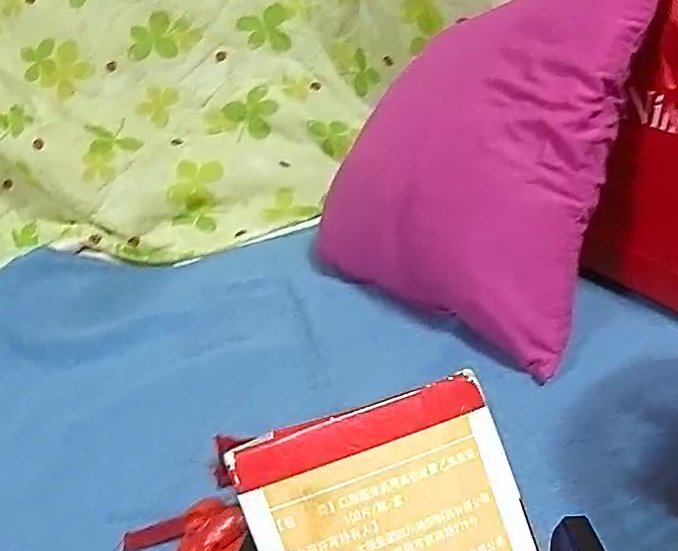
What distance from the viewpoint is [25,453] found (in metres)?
0.514

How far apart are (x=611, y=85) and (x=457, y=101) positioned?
5.51 inches

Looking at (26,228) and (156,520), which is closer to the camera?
(156,520)

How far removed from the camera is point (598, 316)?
53.2cm

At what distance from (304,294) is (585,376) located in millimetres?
313

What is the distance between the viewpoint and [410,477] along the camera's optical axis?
3.71 inches

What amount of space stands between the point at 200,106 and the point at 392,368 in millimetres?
715

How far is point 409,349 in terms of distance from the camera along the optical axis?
1.725 ft

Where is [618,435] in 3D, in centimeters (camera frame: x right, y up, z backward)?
(19.9, -11.1, -39.2)

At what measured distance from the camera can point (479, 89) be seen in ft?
1.697

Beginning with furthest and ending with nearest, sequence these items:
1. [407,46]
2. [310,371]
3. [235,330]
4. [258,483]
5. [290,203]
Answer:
[290,203]
[407,46]
[235,330]
[310,371]
[258,483]

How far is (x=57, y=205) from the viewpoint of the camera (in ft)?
3.158

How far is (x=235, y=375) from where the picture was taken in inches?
21.60

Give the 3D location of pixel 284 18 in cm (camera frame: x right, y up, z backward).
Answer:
(-10.7, 47.0, -104.2)

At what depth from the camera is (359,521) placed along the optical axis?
0.091 metres

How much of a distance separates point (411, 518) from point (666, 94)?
1.628ft

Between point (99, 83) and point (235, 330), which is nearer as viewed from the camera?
point (235, 330)

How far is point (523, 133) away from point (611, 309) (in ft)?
0.646

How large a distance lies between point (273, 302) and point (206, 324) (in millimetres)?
78

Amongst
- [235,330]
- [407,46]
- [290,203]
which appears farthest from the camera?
[290,203]

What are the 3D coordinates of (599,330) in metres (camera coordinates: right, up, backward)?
(0.233, -0.045, -0.511)

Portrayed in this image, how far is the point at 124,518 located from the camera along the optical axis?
413 millimetres
